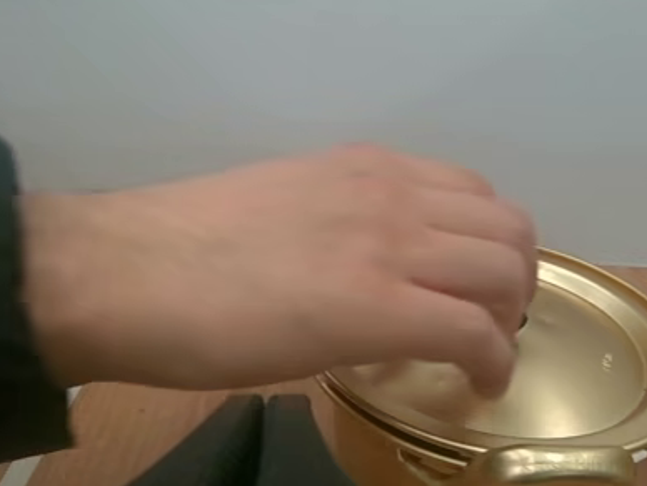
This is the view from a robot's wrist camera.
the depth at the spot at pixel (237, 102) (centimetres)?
about 45.6 centimetres
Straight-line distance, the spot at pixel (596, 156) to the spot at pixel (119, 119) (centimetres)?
about 33.9 centimetres
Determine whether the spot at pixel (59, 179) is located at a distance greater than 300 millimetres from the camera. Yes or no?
yes
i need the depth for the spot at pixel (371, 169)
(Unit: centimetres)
about 19.3 centimetres
